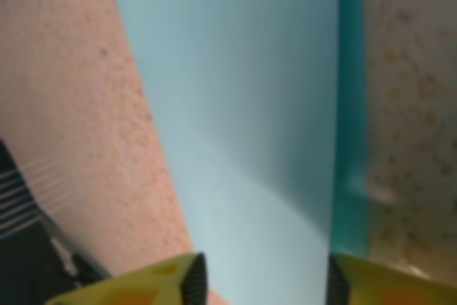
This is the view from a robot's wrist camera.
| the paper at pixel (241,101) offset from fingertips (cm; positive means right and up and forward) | [-1, +4, +3] |
